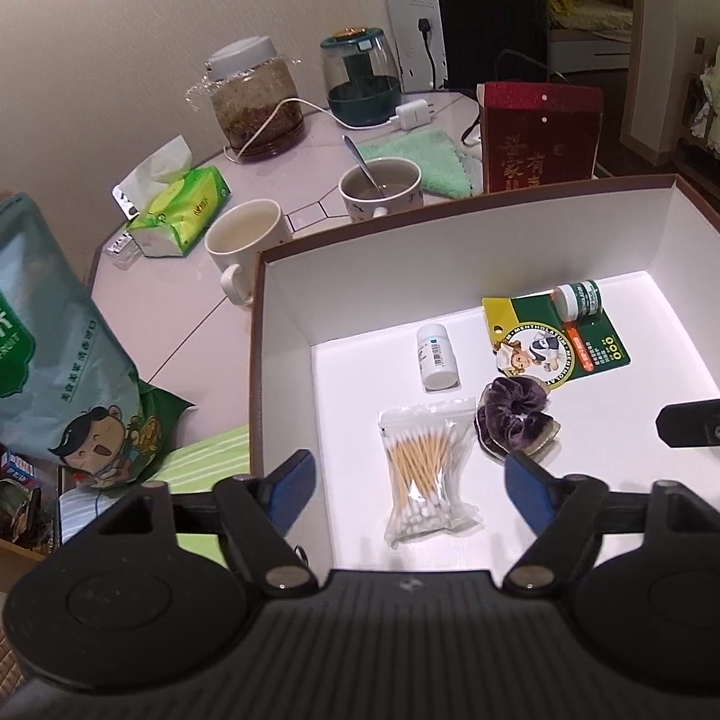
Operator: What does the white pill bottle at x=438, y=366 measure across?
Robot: Around 2.7 centimeters, I'd say.
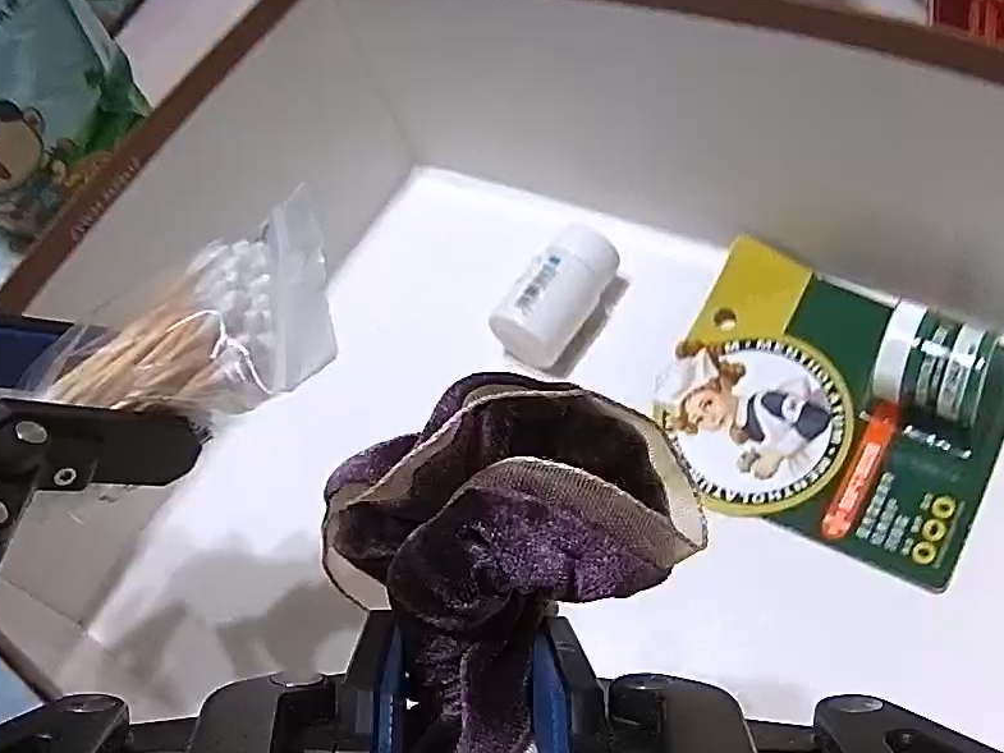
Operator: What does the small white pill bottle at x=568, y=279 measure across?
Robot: Around 2.7 centimeters, I'd say.
